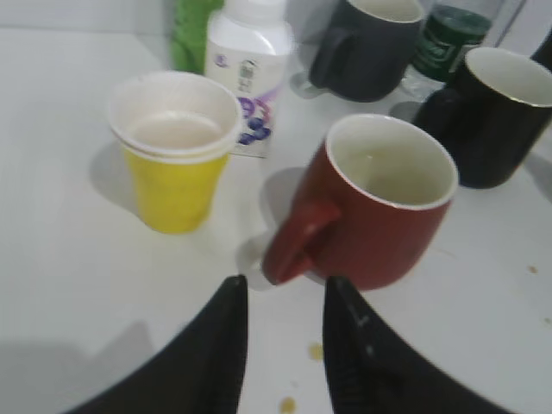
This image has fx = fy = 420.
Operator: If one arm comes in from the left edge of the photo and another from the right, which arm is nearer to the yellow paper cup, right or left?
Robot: left
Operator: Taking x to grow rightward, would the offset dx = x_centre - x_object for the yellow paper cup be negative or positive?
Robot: positive
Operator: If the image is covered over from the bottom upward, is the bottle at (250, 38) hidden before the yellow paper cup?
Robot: no
